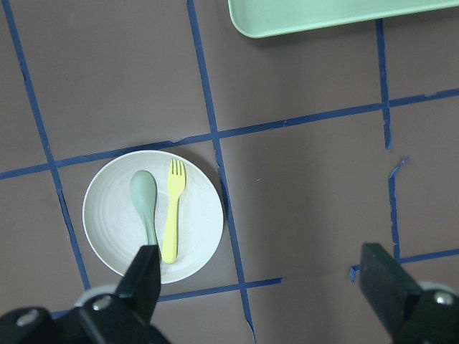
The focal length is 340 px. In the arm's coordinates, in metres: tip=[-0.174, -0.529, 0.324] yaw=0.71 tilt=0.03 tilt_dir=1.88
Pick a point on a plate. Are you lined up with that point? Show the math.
Plate: pixel (198, 215)
Spot straight below the gripper: (246, 156)
Gap right in the picture ≈ -0.072 m
Gap up in the picture ≈ -0.087 m
Picture right, in the arm's axes = (cos(yaw), sin(yaw)) = (cos(0.71), sin(0.71)) = (0.758, 0.652)
Picture up, in the arm's axes = (-sin(yaw), cos(yaw)) = (-0.652, 0.758)
Move = gap right × picture right + gap up × picture up = -0.072 × (0.758, 0.652) + (-0.087) × (-0.652, 0.758) = (0.002, -0.113) m
Target = tip + move = (-0.174, -0.529) + (0.002, -0.113) = (-0.172, -0.642) m
Distance to move = √(0.002² + (-0.113)²) = 0.113 m
Lined up (within 0.02 m)? 0.113 ≥ 0.02, so no
